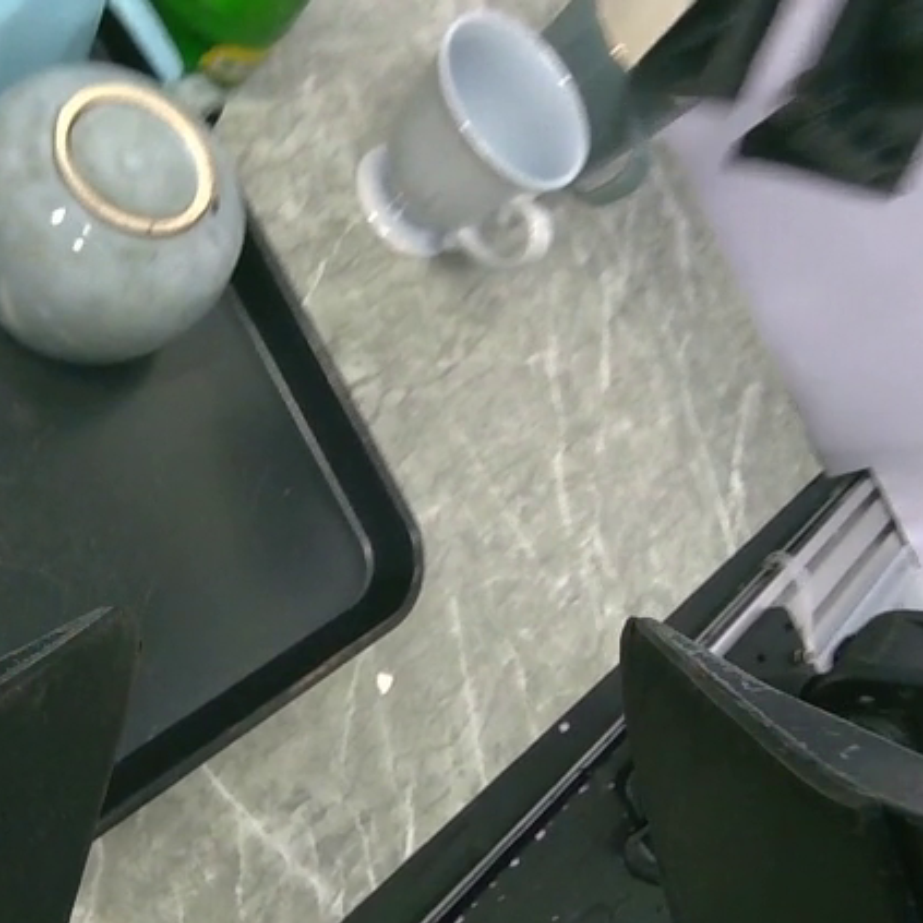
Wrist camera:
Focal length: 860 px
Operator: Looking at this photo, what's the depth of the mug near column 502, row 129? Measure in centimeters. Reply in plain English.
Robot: The camera is separated from the mug near column 502, row 129 by 43.2 cm.
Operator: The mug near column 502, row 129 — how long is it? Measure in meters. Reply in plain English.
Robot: The longest visible dimension of the mug near column 502, row 129 is 0.117 m.
